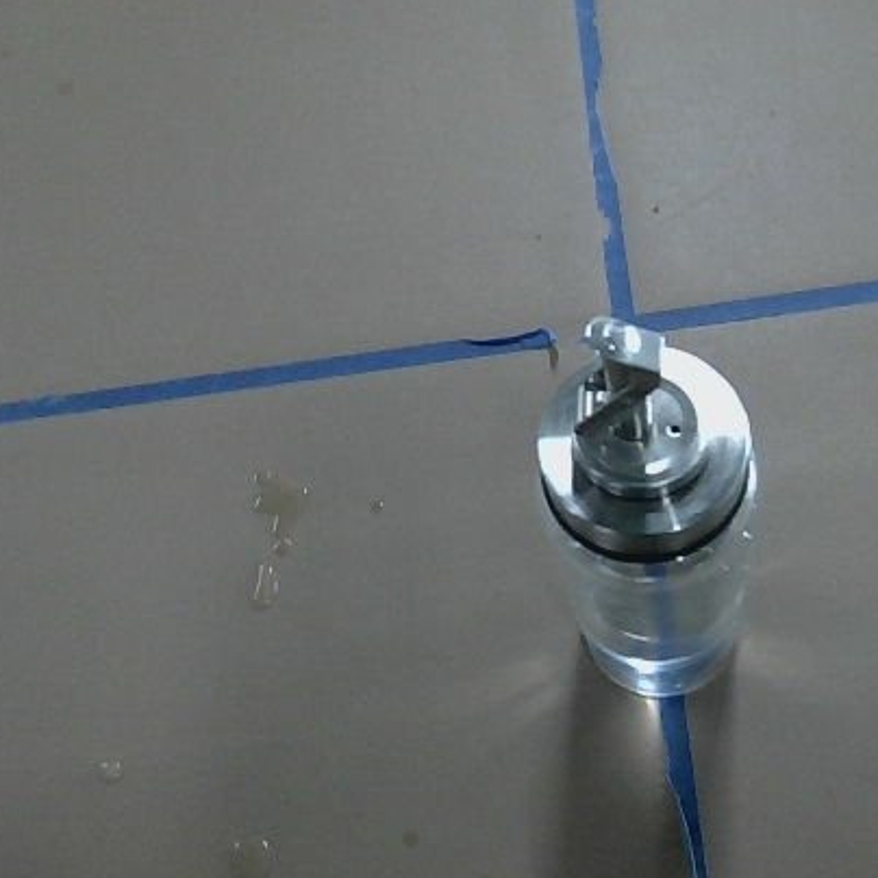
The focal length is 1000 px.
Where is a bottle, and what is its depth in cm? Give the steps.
Pixel: (648, 468)
Endpoints: (546, 518), (755, 490)
Size in the image = sqrt((755 - 546)^2 + (518 - 490)^2) = 211 px
True size ≈ 5.3 cm
Depth = focal length * true size / size in the image = 1000 * 5.3 / 211 = 25.1 cm
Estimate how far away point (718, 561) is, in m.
0.262
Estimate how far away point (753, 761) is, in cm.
37.2
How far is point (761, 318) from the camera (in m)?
0.435
